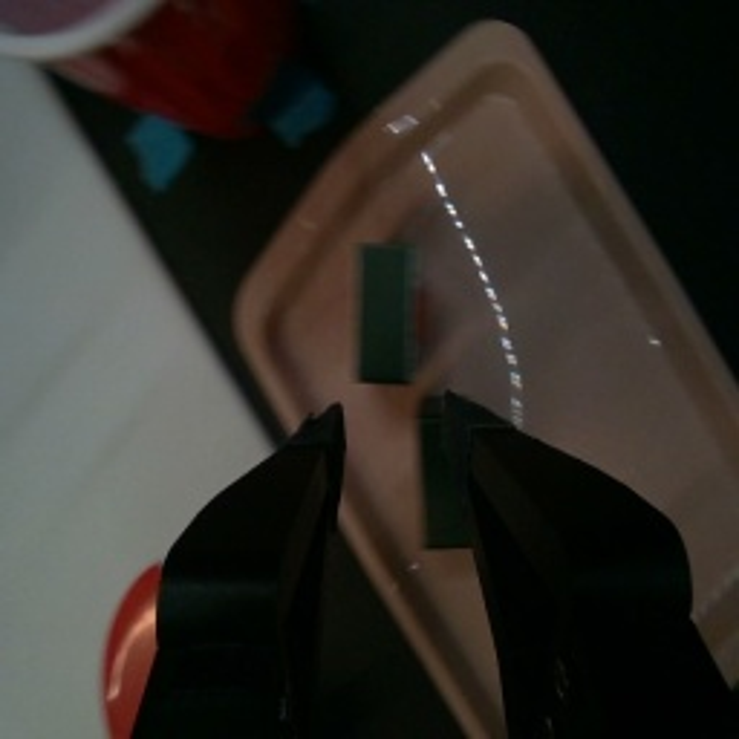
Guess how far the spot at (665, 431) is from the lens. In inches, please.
approximately 7.3 inches
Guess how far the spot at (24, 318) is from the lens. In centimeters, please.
approximately 21.0 centimeters
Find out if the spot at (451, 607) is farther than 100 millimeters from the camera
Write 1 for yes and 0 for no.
1
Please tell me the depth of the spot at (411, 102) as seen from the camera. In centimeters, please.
approximately 18.1 centimeters
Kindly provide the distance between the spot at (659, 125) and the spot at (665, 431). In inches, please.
approximately 3.6 inches
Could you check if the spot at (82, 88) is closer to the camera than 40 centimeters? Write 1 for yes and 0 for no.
1
